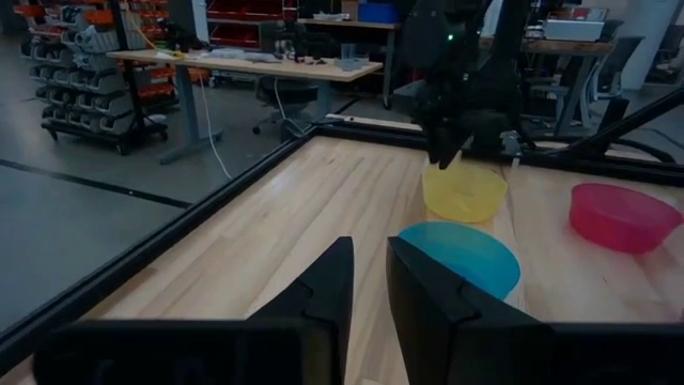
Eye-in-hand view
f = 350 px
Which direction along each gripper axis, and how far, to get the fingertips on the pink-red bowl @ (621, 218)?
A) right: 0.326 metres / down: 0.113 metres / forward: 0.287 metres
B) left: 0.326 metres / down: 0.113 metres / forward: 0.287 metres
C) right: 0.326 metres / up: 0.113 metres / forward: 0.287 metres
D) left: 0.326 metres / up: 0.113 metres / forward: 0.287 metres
A
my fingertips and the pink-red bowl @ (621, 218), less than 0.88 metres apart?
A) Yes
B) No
A
